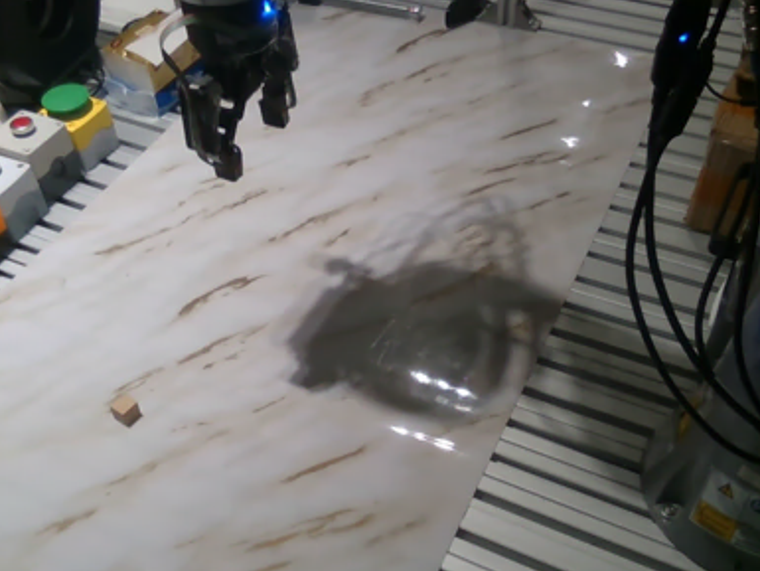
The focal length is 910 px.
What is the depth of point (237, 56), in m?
0.736
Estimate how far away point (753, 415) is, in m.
0.677
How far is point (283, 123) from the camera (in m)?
0.868
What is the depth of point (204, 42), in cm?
73.2
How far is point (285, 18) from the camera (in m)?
0.804
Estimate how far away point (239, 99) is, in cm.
77.0
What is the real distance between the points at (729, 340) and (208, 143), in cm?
45.0
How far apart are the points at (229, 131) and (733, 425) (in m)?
0.475
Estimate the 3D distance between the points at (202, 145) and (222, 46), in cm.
8.4
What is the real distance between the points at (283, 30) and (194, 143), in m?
0.135
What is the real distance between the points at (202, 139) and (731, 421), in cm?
48.4
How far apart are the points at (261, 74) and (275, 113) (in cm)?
6.7
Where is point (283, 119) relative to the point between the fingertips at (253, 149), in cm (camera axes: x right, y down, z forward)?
2.6, -3.2, 1.6
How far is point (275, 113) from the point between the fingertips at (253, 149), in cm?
4.4
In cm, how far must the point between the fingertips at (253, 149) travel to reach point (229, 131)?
6.9
